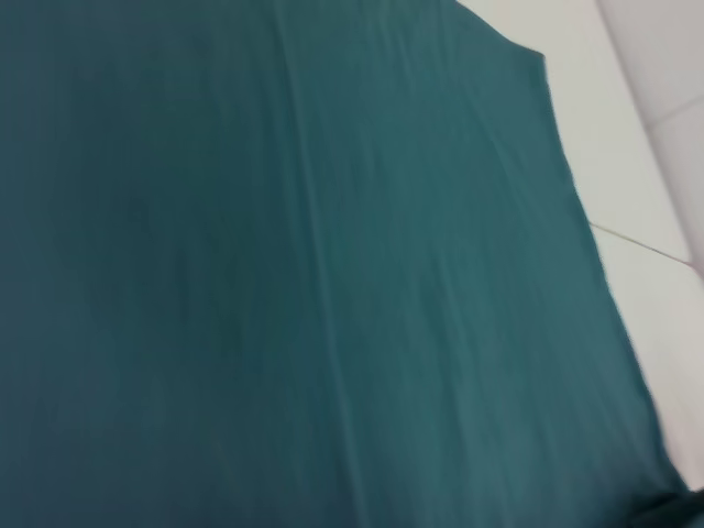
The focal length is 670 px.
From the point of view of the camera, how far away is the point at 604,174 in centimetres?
68.4

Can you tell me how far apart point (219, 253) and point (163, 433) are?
8.5cm

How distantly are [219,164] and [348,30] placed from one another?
0.579 feet

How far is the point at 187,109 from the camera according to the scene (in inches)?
12.44

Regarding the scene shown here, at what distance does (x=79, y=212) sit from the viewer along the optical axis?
25.5cm

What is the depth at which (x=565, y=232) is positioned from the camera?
1.823 feet

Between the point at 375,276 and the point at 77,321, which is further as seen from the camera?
the point at 375,276

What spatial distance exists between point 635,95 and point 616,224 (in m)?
0.317

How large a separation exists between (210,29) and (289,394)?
19.3 cm

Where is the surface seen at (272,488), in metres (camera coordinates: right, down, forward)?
(-0.029, 0.087, 0.266)

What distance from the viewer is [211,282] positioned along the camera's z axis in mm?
285

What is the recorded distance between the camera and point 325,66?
408 mm

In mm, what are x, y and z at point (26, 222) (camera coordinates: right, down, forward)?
(-111, -16, 237)

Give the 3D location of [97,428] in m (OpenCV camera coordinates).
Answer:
(-0.083, 0.054, 0.226)

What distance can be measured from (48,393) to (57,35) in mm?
153

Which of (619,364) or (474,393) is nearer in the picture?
(474,393)

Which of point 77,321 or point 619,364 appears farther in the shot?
point 619,364

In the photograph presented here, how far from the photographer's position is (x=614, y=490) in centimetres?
44.6

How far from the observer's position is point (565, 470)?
41.8 centimetres

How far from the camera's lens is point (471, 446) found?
14.35 inches

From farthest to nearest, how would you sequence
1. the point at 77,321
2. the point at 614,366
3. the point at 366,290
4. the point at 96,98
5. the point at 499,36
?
the point at 499,36 → the point at 614,366 → the point at 366,290 → the point at 96,98 → the point at 77,321

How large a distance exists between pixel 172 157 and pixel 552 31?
0.579 metres

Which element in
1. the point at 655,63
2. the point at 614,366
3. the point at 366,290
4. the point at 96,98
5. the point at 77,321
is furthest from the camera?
the point at 655,63
